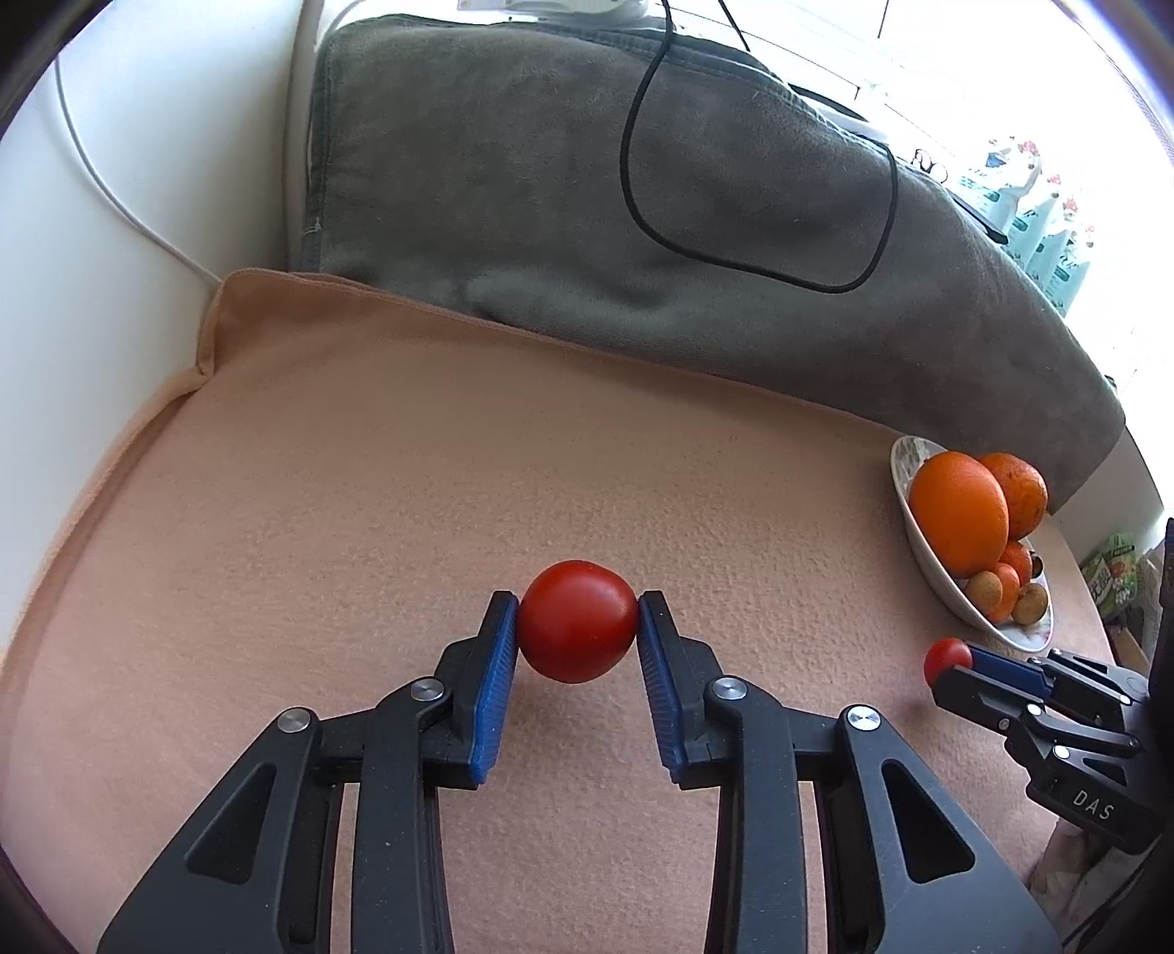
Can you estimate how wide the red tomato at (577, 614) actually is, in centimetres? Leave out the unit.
3.0
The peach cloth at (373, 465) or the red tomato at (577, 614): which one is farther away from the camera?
peach cloth
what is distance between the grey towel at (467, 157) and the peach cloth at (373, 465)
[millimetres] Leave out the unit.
171
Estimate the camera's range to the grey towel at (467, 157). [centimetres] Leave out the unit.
18.9
